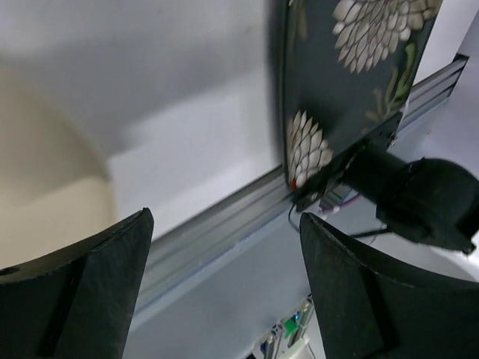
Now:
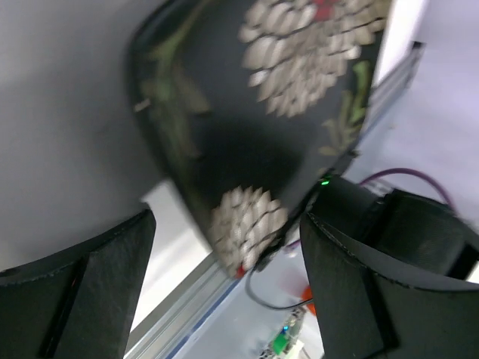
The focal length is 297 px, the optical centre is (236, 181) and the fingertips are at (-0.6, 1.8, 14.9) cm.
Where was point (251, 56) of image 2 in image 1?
[339, 8]
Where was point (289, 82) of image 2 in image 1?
[357, 41]
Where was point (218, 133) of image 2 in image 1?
[307, 59]
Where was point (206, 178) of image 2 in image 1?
[292, 90]
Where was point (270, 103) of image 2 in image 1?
[341, 53]
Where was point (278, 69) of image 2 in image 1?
[352, 27]
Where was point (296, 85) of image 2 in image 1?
[360, 46]
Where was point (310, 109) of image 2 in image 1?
[364, 72]
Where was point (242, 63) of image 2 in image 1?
[333, 12]
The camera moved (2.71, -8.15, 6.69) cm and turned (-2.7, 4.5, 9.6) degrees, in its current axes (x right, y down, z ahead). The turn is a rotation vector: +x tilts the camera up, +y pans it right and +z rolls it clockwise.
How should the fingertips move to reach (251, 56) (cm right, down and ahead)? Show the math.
Match in image 1: (339, 8)
Lens distortion: small
With the camera's turn undone = (339, 8) rotated by (2.7, -4.5, -9.6) degrees = (285, -21)
Parallax in y = -21 - 56 = -77 px
Pixels from centre = -21 - 181 = -202 px
Depth = (focal length · move down - pixels from centre · move ahead) / parallax = (297 · (-8.15) - (-202) · 6.69) / (-77) = (-2420.55 - (-1351.38)) / (-77) = -1069.17 / (-77) = 13.9 cm
Right of the camera = (x - centre x) · depth / focal length = (251 - 236) · 13.9 / 297 = 0.7 cm
Down from the camera = (y - centre y) · depth / focal length = (56 - 181) · 13.9 / 297 = -5.9 cm
From the fingertips = (right, down, depth) - fingertips = (0.7, -5.9, 13.9) - (-0.6, 1.8, 14.9) = (1.3, -7.7, -1.0) cm
Between the fingers? no
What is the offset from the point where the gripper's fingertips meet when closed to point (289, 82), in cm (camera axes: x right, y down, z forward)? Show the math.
Match in image 1: (357, 41)
Lens distortion: small
With the camera's turn undone = (357, 41) rotated by (2.7, -4.5, -9.6) degrees = (307, 11)
Parallax in y = 11 - 82 = -71 px
Pixels from centre = 11 - 181 = -170 px
Depth = (focal length · move down - pixels from centre · move ahead) / parallax = (297 · (-8.15) - (-170) · 6.69) / (-71) = (-2420.55 - (-1137.3)) / (-71) = -1283.25 / (-71) = 18.1 cm
Right of the camera = (x - centre x) · depth / focal length = (289 - 236) · 18.1 / 297 = 3.2 cm
Down from the camera = (y - centre y) · depth / focal length = (82 - 181) · 18.1 / 297 = -6.0 cm
From the fingertips = (right, down, depth) - fingertips = (3.2, -6.0, 18.1) - (-0.6, 1.8, 14.9) = (3.8, -7.8, 3.2) cm
Between the fingers? no
